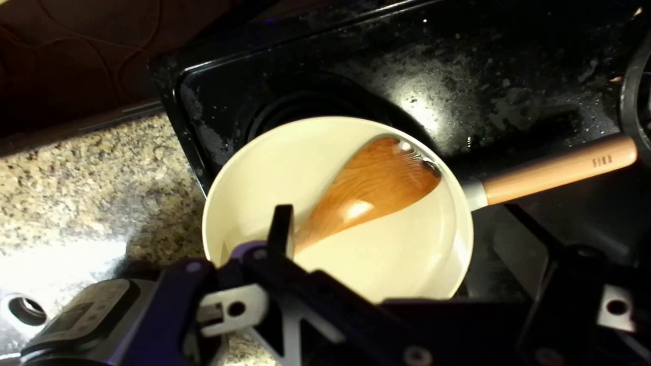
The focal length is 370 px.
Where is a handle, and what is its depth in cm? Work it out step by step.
Position in the image: (609, 154)
Endpoints: (555, 155), (564, 184)
Size in the image = √((564 − 555)² + (184 − 155)²) = 30 px
Physical size ≈ 2.9 cm
Depth = focal length × physical size ÷ size in the image = 370 × 2.9 ÷ 30 = 35.8 cm
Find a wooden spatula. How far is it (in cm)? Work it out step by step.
Position in the image: (385, 179)
Endpoints: (346, 163), (370, 220)
Size in the image = √((370 − 346)² + (220 − 163)²) = 62 px
Physical size ≈ 6.9 cm
Depth = focal length × physical size ÷ size in the image = 370 × 6.9 ÷ 62 = 41.2 cm
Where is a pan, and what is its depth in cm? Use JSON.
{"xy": [396, 257], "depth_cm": 46.0}
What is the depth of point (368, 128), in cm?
36.5
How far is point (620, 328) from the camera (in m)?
0.12
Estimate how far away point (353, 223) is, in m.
0.41
